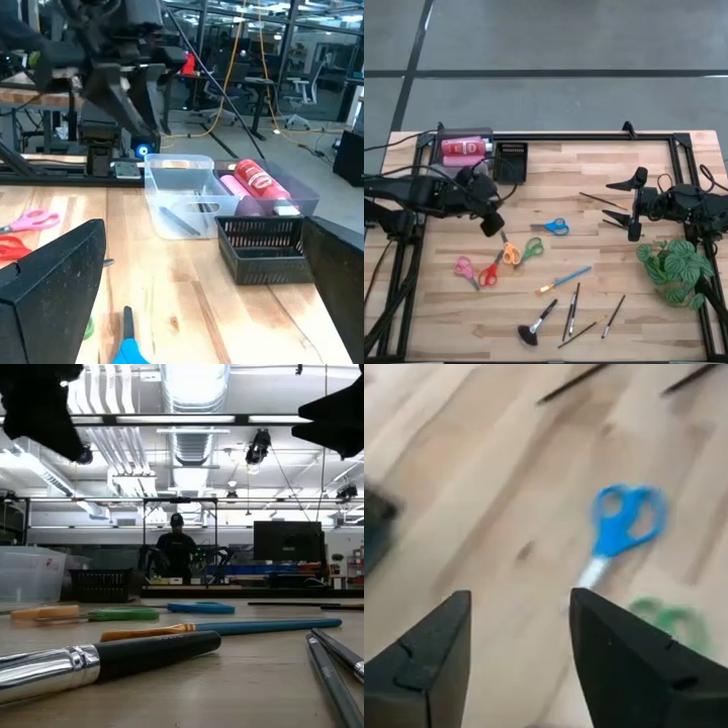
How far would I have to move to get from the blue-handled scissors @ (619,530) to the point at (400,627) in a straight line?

7.4 inches

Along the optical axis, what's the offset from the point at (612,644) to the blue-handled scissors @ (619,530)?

10.0 inches

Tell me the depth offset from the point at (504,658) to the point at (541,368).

4.5 inches

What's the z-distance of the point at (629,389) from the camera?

16.0 inches

